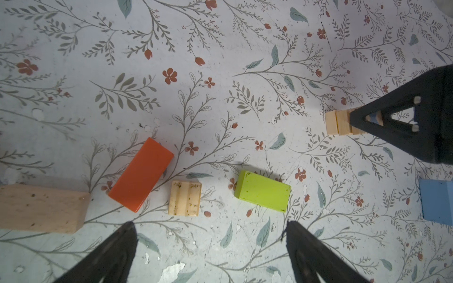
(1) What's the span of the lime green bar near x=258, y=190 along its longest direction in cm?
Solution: 6.3
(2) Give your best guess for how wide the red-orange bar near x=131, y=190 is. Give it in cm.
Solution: 2.9
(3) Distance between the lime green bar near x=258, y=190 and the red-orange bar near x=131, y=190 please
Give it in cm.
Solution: 12.8
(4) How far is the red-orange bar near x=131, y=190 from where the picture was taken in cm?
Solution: 14.6
